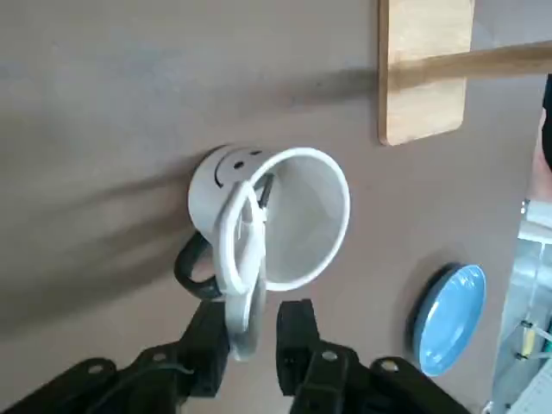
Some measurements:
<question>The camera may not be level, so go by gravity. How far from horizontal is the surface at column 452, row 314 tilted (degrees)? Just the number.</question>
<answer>4</answer>
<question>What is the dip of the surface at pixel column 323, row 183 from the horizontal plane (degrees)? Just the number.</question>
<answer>80</answer>
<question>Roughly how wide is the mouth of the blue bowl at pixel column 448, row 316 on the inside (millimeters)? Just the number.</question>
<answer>184</answer>
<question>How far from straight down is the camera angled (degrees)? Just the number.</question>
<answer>38</answer>
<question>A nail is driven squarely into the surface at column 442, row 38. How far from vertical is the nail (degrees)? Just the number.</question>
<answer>1</answer>
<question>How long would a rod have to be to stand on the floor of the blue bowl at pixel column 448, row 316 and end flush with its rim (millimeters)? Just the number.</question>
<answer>19</answer>
